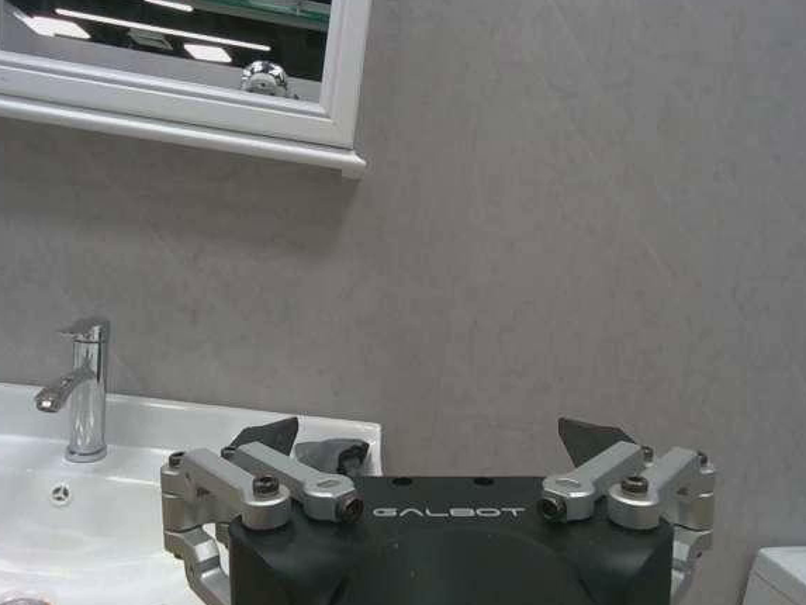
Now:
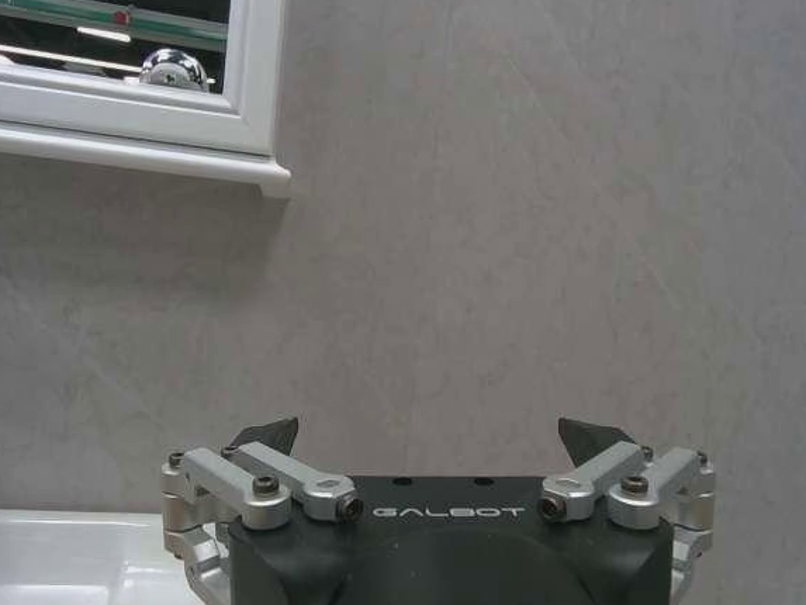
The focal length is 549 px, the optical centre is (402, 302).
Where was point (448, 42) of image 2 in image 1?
[489, 57]
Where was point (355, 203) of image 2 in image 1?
[410, 184]
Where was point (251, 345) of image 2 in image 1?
[326, 289]
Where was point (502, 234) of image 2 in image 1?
[525, 212]
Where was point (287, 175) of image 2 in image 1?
[363, 164]
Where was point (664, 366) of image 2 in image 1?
[653, 325]
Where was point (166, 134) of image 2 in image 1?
[279, 132]
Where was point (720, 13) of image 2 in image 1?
[722, 33]
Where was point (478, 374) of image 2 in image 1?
[500, 322]
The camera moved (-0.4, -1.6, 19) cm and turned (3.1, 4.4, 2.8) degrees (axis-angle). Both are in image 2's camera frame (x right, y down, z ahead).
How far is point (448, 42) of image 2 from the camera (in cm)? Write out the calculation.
Same point in image 1: (489, 57)
Lens distortion: small
With the camera's turn undone = (489, 57) rotated by (-3.1, -4.4, -2.8) degrees = (434, 91)
Disparity in y = 91 - 42 = 49 px
Pixels from centre = 91 - 302 = -211 px
Depth = (focal length * move down - pixels from centre * move ahead) / disparity = (549 * (-1.6) - (-211) * 19) / 49 = (-878.4 - (-4009)) / 49 = 3130.6 / 49 = 63.9 cm
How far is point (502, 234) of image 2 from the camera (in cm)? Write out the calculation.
Same point in image 1: (525, 212)
Lens distortion: small
With the camera's turn undone = (525, 212) rotated by (-3.1, -4.4, -2.8) degrees = (477, 239)
Disparity in x = 477 - 502 = -25 px
Pixels from centre = 477 - 402 = 75 px
Depth = (focal length * move right - pixels from centre * move ahead) / disparity = (549 * (-0.4) - 75 * 19) / (-25) = (-219.6 - 1425) / (-25) = -1644.6 / (-25) = 65.8 cm
